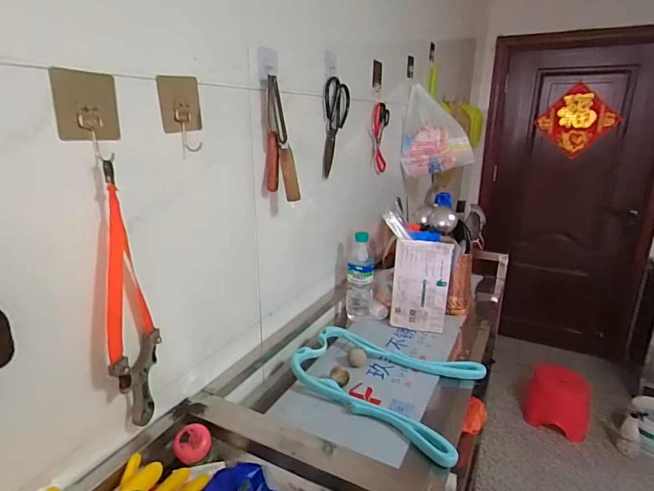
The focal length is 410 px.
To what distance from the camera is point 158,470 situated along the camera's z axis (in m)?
0.453

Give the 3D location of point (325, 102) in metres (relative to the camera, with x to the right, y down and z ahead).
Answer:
(-0.004, -0.287, 0.819)

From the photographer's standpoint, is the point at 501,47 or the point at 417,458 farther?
the point at 501,47

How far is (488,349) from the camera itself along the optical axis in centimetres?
129.2

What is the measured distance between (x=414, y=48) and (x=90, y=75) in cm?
112.7

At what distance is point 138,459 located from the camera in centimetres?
49.0

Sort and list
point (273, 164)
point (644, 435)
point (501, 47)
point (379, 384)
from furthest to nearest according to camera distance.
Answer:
point (501, 47)
point (644, 435)
point (379, 384)
point (273, 164)

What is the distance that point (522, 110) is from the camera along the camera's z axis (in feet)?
7.623

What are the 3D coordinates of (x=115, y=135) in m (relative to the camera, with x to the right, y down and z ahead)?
(-0.231, -0.120, 0.444)

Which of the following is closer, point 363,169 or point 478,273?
point 363,169

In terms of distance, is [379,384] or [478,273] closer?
[379,384]

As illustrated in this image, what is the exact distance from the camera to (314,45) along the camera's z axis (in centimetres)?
76.3

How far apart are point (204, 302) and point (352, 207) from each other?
539 mm

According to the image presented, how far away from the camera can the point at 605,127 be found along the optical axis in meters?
2.135

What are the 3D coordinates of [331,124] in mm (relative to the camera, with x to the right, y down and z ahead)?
(10, -251, 849)

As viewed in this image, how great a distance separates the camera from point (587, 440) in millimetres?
1768

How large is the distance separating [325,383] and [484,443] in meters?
1.448

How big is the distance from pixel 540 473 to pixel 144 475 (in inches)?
70.06

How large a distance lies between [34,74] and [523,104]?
2465 mm

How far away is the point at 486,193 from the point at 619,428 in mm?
1375

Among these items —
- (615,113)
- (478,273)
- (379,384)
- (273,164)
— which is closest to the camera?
(273,164)

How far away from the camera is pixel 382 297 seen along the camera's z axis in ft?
3.267

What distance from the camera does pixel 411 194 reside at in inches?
62.03
